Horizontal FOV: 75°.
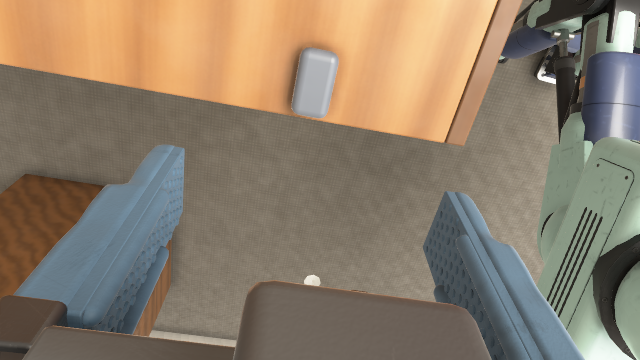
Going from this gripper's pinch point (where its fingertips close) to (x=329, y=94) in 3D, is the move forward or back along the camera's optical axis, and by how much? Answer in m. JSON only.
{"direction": "forward", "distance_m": 0.113}

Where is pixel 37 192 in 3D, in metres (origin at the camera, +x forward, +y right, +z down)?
(1.096, -0.740, 0.033)

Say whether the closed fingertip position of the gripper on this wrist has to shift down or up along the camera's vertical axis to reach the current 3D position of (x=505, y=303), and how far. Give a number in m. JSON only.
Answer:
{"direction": "down", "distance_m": 0.024}

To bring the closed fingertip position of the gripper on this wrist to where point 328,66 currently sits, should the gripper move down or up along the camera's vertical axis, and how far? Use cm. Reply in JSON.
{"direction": "up", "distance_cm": 7.8}

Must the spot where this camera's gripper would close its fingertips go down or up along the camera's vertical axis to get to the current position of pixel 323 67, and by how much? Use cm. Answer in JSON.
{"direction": "up", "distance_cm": 7.8}

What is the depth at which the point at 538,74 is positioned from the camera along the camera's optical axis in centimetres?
100.0

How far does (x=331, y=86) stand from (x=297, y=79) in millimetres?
22

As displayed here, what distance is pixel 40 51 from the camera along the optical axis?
0.874 feet

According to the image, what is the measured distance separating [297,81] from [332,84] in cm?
2.2

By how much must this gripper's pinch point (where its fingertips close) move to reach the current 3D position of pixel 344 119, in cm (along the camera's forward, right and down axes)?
(13.3, 2.0, -5.0)

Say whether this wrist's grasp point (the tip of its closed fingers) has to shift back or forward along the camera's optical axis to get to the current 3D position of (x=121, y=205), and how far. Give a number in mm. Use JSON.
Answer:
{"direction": "back", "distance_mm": 47}

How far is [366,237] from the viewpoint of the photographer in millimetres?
1275

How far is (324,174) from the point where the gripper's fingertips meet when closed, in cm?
100.5

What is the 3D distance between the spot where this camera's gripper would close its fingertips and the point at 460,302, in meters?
0.062

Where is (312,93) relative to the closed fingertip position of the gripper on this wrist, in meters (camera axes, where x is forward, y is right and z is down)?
(0.111, -0.002, -0.063)

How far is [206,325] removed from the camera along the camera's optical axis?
4.813 feet

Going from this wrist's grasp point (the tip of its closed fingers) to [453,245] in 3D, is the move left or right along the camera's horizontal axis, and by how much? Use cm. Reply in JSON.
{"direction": "right", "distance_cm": 4.8}

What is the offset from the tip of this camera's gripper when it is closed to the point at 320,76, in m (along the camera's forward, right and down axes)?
(0.105, 0.003, -0.073)

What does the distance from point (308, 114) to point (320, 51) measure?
41 mm

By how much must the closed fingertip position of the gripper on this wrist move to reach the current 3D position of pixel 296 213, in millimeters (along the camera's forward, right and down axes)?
(1071, -66, 90)
